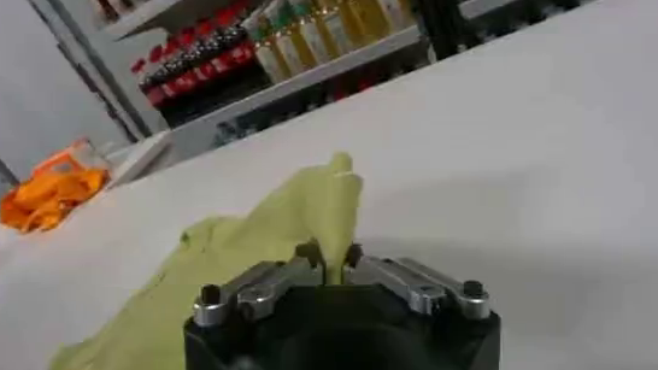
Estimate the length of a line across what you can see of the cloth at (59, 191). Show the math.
Physical size ~ 21.2 cm
Endpoints: (9, 225), (93, 169)
Size in the image = sqrt((93 - 9)**2 + (225 - 169)**2) = 101 px
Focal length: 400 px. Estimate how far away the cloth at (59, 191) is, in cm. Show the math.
Distance from the camera = focal length * physical size / size in the image = 400 * 21.2 / 101 = 84.0 cm
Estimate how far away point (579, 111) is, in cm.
30.0
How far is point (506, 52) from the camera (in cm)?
44.4
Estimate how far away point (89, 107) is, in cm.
217.6
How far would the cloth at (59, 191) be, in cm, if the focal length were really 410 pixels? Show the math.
Distance from the camera = focal length * physical size / size in the image = 410 * 21.2 / 101 = 86.1 cm
